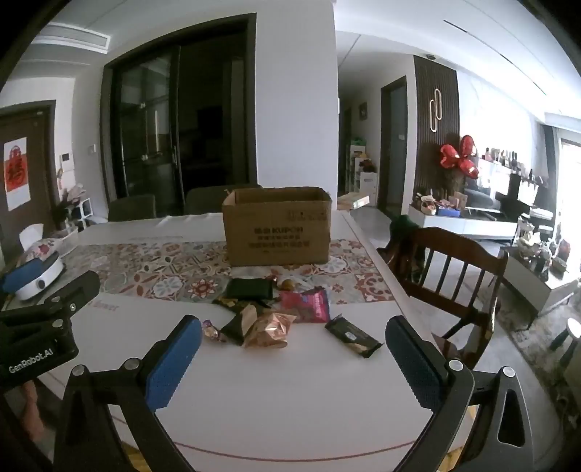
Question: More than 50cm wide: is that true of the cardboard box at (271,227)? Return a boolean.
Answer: False

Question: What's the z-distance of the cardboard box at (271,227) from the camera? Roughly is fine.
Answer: 47cm.

